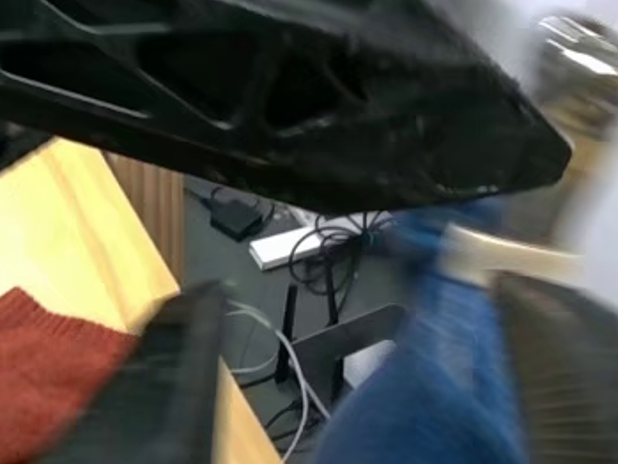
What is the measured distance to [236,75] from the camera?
0.08m

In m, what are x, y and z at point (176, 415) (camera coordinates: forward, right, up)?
(0.068, -0.013, -0.018)

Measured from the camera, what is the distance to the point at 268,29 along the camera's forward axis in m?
0.08

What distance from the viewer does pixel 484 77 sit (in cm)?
8.6

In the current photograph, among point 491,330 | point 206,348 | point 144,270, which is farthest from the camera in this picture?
point 144,270

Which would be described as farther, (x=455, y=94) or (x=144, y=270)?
(x=144, y=270)

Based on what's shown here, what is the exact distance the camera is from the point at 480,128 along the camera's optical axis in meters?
0.09

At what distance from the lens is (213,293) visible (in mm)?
88

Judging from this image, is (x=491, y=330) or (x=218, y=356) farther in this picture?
(x=491, y=330)

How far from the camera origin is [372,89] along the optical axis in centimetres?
8.4

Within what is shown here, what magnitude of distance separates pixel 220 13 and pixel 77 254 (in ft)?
1.02

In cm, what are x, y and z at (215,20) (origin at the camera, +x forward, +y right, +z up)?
(7.7, -1.1, 2.4)

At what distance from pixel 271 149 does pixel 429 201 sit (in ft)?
0.08

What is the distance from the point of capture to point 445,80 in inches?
3.33

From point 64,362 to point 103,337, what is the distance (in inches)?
0.78

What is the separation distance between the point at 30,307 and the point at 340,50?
28.8cm

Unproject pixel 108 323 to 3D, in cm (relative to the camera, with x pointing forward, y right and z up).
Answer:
(33.2, -9.6, -4.4)

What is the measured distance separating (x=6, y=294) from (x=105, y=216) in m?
0.08

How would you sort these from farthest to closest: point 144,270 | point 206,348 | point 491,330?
1. point 144,270
2. point 491,330
3. point 206,348

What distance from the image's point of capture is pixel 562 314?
8.8 centimetres

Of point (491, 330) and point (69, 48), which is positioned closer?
point (69, 48)

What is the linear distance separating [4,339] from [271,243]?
0.94m

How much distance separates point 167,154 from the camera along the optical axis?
0.09 m
